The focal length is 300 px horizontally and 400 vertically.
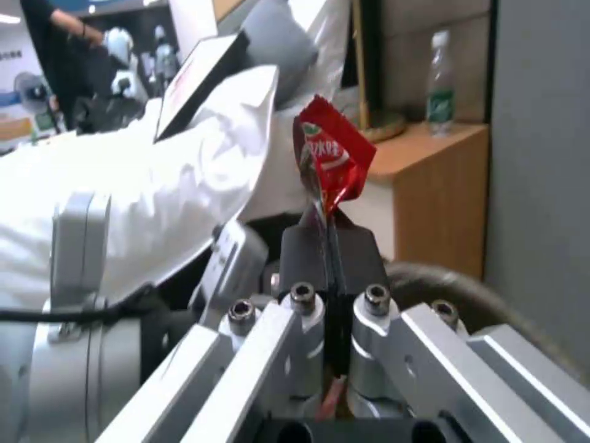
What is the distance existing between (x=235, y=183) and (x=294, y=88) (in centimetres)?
30.0

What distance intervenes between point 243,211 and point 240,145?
145 mm

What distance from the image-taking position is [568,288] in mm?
662

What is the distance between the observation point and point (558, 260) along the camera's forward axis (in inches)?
26.14

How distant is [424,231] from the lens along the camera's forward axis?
0.66 meters

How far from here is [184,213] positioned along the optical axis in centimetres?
72.5

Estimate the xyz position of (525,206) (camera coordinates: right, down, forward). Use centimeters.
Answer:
(53.7, -2.6, 69.4)

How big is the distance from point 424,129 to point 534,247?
12.99 inches

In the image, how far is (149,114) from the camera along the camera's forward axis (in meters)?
1.40

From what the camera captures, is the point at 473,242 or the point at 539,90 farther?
the point at 473,242

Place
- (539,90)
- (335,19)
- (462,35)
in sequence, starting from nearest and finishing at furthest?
(539,90)
(462,35)
(335,19)

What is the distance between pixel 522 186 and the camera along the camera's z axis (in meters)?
0.69

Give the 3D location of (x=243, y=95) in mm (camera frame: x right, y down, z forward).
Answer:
(-134, -240, 761)

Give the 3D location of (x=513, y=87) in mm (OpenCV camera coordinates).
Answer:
(474, -217, 646)

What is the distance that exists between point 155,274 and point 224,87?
0.40 m

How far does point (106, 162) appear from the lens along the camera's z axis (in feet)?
2.32

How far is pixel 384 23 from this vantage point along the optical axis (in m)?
0.91

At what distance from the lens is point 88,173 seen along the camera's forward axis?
685 mm

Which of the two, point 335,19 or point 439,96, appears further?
point 335,19

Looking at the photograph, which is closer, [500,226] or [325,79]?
[500,226]

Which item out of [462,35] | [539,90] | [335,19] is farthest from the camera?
[335,19]

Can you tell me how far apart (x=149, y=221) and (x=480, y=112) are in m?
0.82

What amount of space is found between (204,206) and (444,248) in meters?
0.58
